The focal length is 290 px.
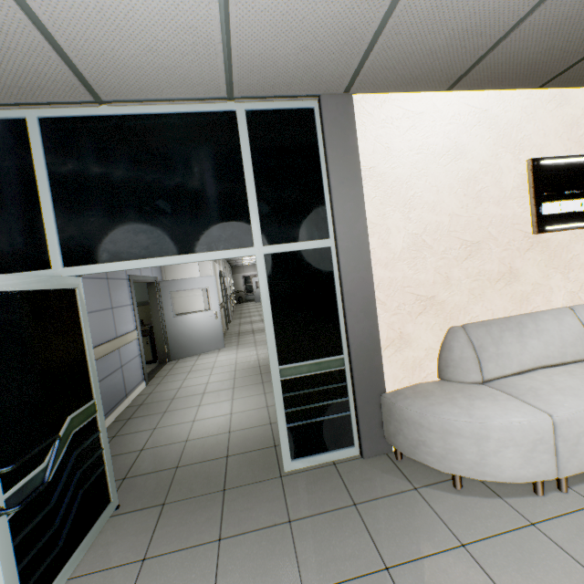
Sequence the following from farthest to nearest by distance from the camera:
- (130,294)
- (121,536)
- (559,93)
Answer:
(130,294), (559,93), (121,536)

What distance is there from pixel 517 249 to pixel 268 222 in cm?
251

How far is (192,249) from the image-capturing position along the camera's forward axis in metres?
2.50

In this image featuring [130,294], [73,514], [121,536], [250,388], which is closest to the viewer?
[73,514]

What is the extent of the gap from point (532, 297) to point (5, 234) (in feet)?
15.7

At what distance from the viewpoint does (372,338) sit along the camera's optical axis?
106 inches

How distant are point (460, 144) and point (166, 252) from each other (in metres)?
2.90

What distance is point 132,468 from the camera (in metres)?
3.02

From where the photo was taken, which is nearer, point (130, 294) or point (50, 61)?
point (50, 61)

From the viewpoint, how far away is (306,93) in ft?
8.18

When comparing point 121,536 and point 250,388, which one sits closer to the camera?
point 121,536

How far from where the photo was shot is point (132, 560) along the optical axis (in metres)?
1.96

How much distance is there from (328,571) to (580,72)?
454 centimetres

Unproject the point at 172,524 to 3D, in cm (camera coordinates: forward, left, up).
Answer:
(223, 91, -177)

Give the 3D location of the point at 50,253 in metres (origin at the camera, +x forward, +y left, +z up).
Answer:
(2.30, 1.90, 0.31)

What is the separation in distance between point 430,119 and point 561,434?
2755 millimetres

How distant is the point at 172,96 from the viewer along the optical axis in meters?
2.31

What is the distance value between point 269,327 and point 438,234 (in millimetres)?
1830

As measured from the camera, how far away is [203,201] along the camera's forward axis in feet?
8.22

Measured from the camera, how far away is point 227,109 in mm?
2494

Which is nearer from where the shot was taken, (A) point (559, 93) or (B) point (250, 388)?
(A) point (559, 93)

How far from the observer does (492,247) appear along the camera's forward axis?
2893mm

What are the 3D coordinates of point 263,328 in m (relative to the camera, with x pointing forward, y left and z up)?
(10.88, 1.07, -1.34)
